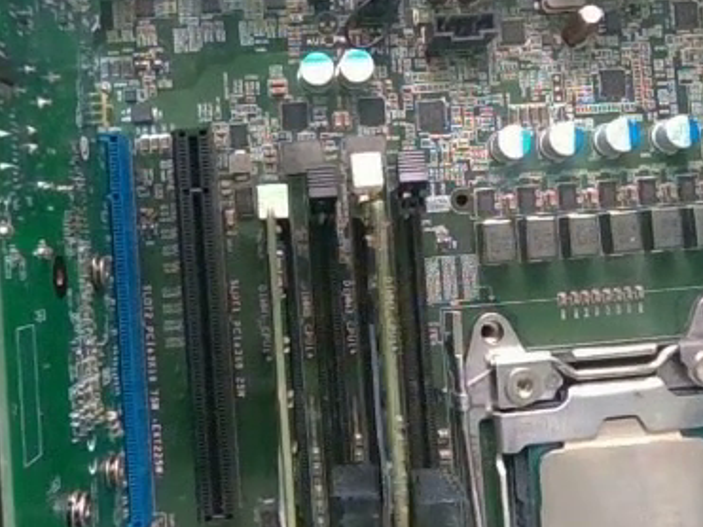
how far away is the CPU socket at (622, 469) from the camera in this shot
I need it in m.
0.180 m, roughly.
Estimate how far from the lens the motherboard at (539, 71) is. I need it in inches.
It's about 7.2 in away.
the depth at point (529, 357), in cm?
Point (529, 357) sits about 18.0 cm away.
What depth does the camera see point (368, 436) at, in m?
0.175 m.
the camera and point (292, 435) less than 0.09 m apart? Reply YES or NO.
NO.
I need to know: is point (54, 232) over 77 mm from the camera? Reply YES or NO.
YES.
